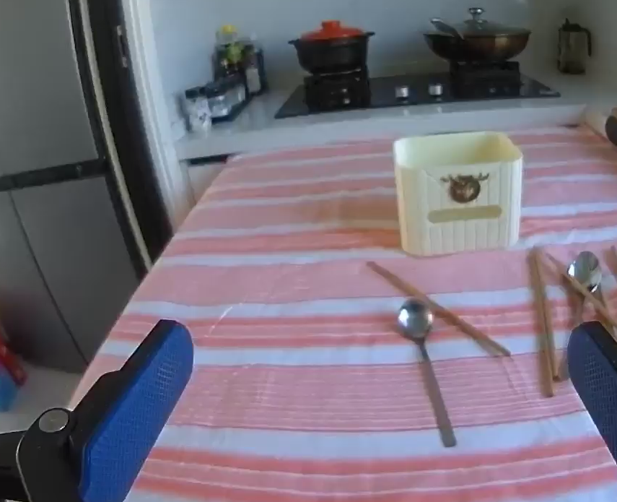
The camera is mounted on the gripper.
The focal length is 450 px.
Can you tell how much farther the camera is from the spot at (x=136, y=219) than from the spot at (x=327, y=184)? -> 11.5 in.
From this vantage point, how far off is the spot at (x=545, y=209)? -> 23.6 in.
How far off is the spot at (x=545, y=209) from the spot at (x=364, y=291)? -> 12.5 in.
So how far away from us is the spot at (x=585, y=162) in this picture? -> 28.3 in.
